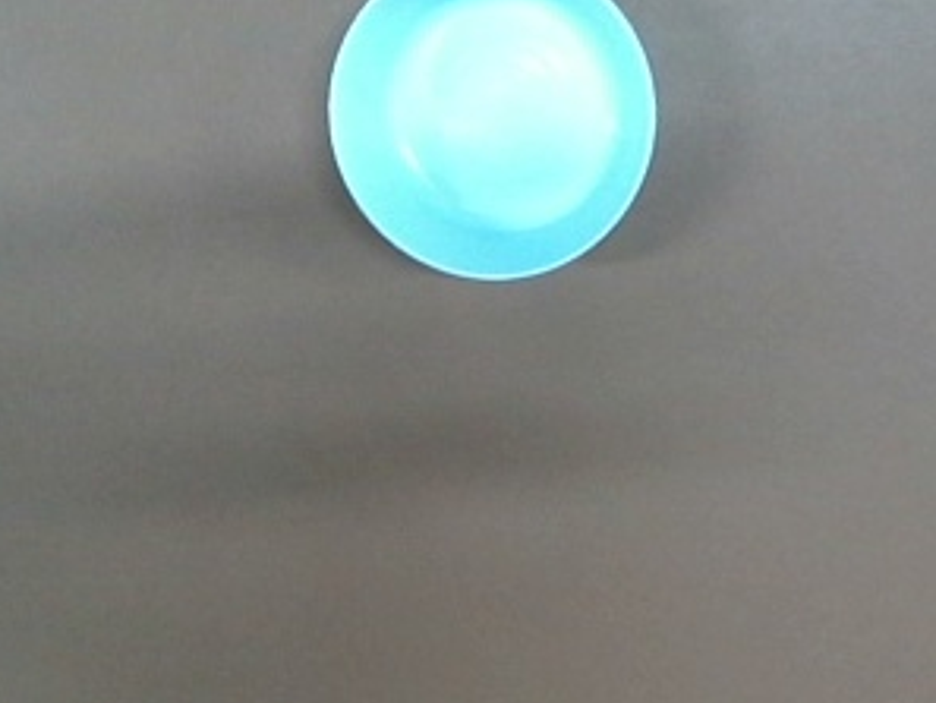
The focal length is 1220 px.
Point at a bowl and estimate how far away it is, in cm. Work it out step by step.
Position in the image: (493, 115)
Edge pixels: (329, 113), (653, 113)
Size in pixels = 653 - 329 = 324 px
Actual size ≈ 12.4 cm
Distance = focal length × actual size / size in pixels = 1220 × 12.4 / 324 = 46.7 cm
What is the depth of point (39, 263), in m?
0.508
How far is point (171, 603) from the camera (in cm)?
55.0
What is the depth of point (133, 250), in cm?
50.5
